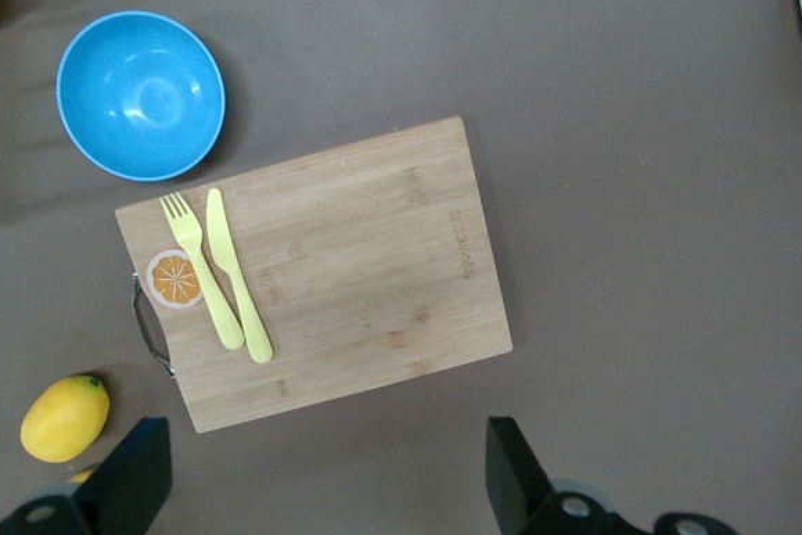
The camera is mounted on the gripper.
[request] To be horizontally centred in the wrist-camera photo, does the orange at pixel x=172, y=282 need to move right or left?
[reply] right
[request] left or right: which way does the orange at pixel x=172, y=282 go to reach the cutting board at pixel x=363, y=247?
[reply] right
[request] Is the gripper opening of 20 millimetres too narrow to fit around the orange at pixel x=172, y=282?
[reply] yes
